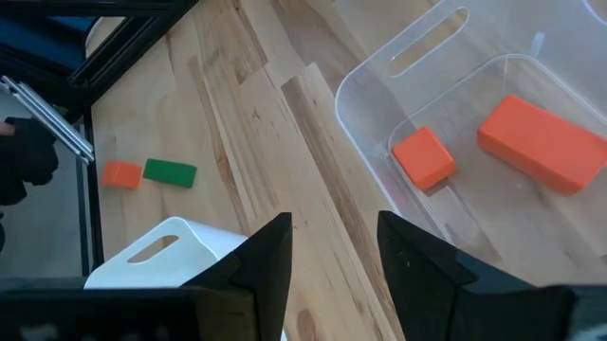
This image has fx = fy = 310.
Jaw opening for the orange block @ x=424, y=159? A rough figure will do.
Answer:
~3 centimeters
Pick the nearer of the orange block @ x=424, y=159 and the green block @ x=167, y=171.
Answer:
the orange block
